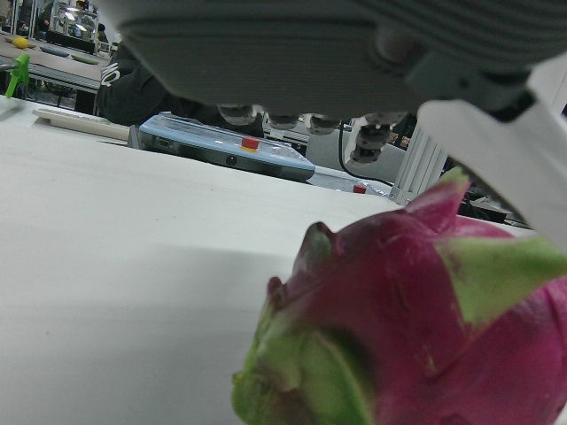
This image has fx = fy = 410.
pixel (x=464, y=273) to the fruit at (x=425, y=337) dist	2.0 cm
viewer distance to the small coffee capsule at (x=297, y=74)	not visible
